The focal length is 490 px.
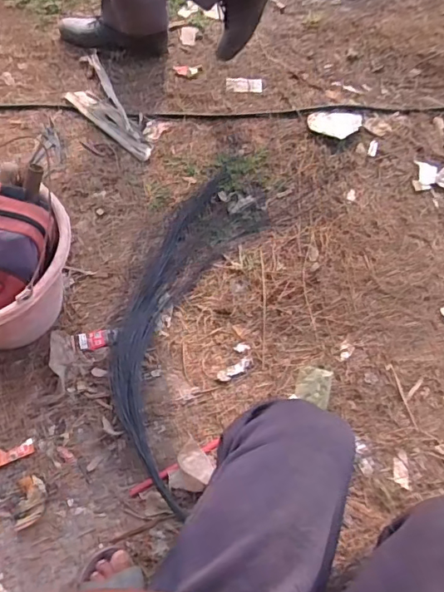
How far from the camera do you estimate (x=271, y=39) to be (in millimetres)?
1261

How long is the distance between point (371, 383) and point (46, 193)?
614 millimetres

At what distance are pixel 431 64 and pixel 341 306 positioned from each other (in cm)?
73.4

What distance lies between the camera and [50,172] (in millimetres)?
1021

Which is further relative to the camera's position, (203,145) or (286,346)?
(203,145)

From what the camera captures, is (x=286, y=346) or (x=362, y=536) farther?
(x=286, y=346)

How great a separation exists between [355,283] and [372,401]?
0.711 feet

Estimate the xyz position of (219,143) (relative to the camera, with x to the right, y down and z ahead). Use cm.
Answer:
(-0.7, -34.3, 109.9)

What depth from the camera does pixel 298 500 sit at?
1.683ft

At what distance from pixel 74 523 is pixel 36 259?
0.402 metres

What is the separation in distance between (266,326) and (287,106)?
566 mm

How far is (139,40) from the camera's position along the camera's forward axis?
3.879 feet

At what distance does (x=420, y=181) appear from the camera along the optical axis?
1076mm

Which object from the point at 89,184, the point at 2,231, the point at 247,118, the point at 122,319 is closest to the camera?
the point at 2,231

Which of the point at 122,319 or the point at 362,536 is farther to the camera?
the point at 122,319

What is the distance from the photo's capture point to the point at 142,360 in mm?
840

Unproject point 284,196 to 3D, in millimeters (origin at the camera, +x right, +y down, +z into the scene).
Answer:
(128, -206, 1024)

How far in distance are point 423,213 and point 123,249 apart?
61.1cm

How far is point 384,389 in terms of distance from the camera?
2.753 ft

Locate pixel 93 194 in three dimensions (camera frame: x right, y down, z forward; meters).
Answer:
(-0.272, -0.215, 1.008)

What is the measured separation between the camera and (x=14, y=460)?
29.42 inches

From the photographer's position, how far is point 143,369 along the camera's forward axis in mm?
838

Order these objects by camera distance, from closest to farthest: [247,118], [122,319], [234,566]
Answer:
[234,566] → [122,319] → [247,118]
